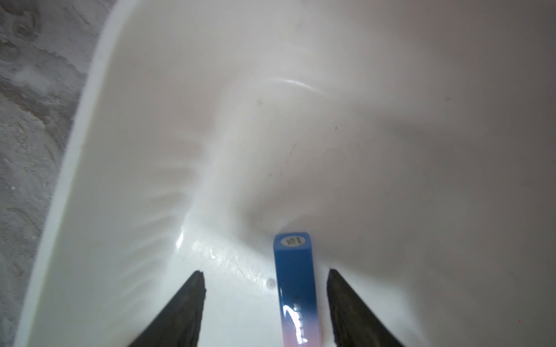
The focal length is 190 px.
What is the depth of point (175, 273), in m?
0.13
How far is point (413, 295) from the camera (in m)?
0.10
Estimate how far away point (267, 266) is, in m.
0.12
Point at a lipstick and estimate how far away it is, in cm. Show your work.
Location: (298, 288)
Opposite edges: (278, 292), (315, 288)
Size in the image = √((315 - 278)² + (292 - 288)²) = 37 px
Physical size ≈ 1.8 cm
Depth = focal length · physical size / size in the image = 190 · 1.8 / 37 = 9.2 cm
